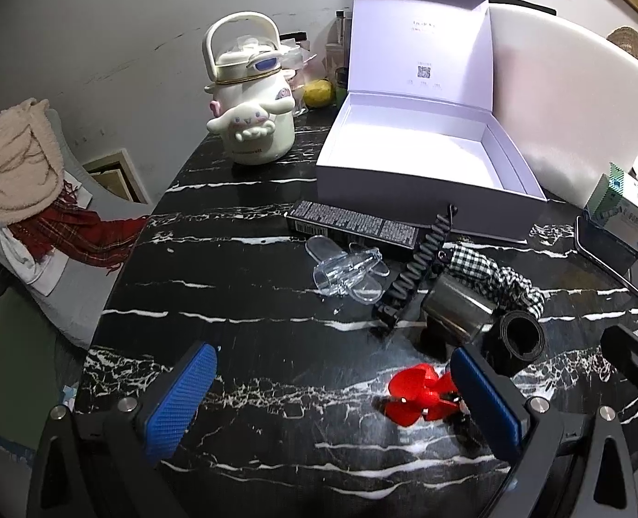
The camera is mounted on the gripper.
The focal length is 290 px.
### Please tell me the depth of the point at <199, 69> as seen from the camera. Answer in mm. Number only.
541

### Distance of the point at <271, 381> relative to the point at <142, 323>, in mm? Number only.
132

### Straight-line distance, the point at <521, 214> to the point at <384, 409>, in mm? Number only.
214

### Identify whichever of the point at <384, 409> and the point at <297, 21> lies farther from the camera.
point at <297, 21>

